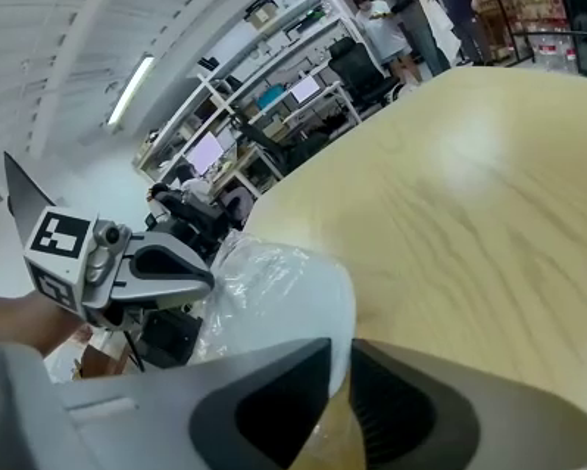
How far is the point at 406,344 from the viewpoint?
11.5 centimetres

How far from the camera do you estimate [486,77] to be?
237 millimetres

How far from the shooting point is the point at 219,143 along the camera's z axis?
2.847 metres

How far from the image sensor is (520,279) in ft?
0.273

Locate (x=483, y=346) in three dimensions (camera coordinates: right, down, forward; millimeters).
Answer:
(94, 60, 81)

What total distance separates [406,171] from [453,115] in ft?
0.418

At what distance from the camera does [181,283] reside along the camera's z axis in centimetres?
22.4

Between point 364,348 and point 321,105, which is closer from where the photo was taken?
point 364,348

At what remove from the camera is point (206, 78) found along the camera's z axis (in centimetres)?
260.6

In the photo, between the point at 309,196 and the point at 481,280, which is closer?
the point at 481,280

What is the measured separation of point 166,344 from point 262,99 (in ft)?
10.020

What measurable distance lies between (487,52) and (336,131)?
94.19 inches

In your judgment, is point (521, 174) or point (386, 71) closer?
point (521, 174)

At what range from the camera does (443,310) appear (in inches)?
4.33

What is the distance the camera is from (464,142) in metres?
0.186

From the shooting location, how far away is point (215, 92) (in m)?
2.740

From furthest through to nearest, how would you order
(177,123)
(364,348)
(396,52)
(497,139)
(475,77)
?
1. (177,123)
2. (396,52)
3. (475,77)
4. (497,139)
5. (364,348)

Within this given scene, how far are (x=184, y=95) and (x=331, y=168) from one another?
4811mm

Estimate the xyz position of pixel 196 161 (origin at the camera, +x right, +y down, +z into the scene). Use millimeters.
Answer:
(-1396, -1016, 3047)

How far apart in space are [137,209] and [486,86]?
162.15 inches

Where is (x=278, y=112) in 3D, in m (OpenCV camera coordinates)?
(-0.265, -1.755, 3.010)

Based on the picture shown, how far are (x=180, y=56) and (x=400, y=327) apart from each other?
4.296 m

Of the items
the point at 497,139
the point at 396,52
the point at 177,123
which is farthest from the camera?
the point at 177,123
